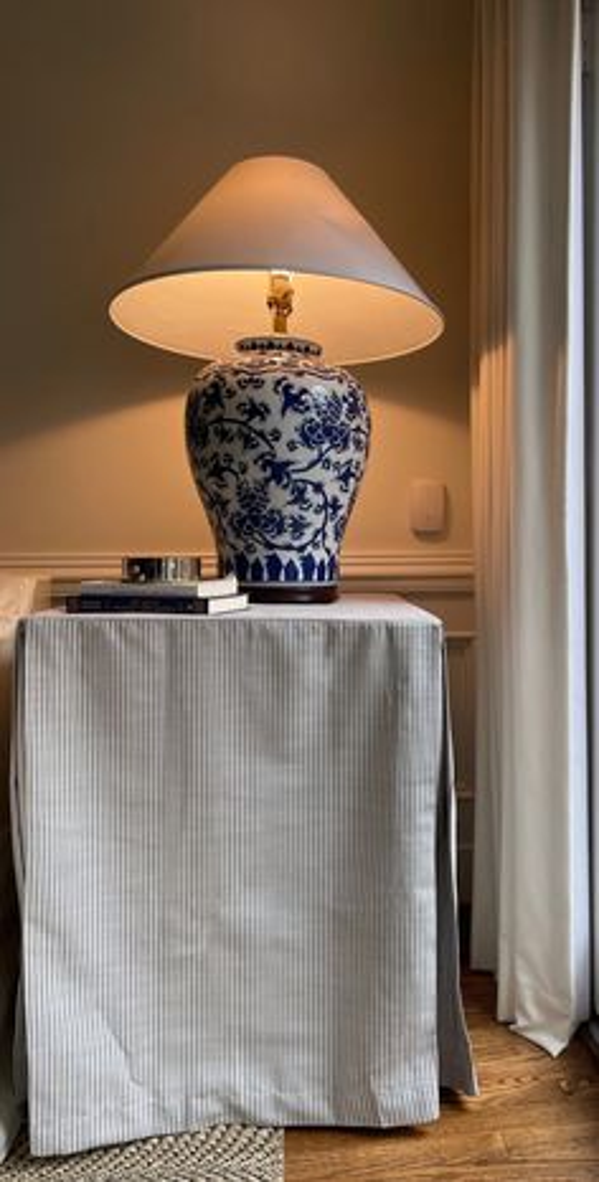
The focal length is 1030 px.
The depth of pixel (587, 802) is 1.51 metres.
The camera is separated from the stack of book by 1.33 metres.
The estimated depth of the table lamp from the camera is 1.46 metres.
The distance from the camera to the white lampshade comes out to 1.39 metres.
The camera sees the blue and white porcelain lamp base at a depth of 1.46 metres.
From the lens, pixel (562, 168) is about 1.45 metres away.
